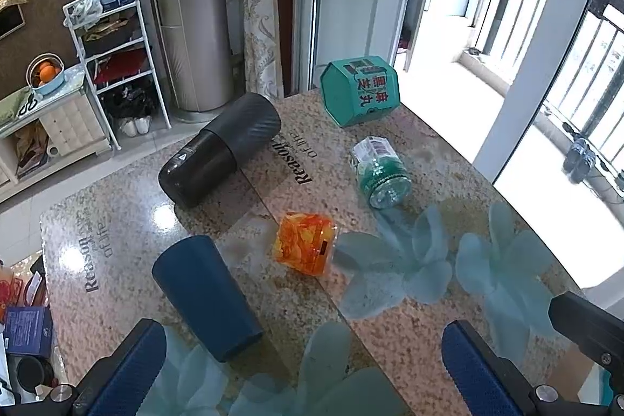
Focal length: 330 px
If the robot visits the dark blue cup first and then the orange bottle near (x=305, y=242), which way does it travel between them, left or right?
right

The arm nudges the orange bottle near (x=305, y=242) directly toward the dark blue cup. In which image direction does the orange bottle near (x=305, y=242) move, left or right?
left

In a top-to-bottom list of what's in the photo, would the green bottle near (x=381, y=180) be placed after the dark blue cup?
no

